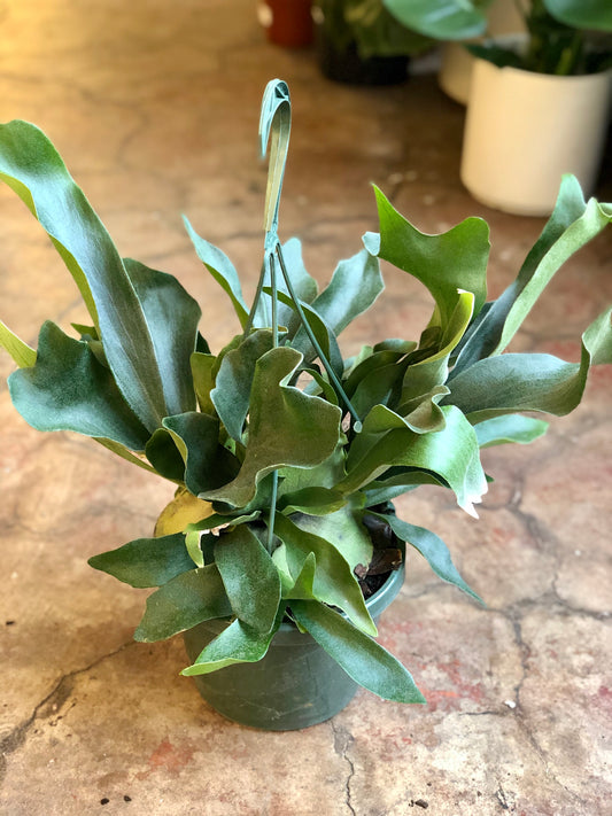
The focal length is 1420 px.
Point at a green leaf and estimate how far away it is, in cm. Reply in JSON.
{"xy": [280, 428], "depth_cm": 113.2}
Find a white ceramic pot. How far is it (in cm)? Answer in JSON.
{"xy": [532, 136], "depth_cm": 224.1}
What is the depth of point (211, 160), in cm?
254.9
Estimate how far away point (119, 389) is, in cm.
120.7
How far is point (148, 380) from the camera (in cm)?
123.4
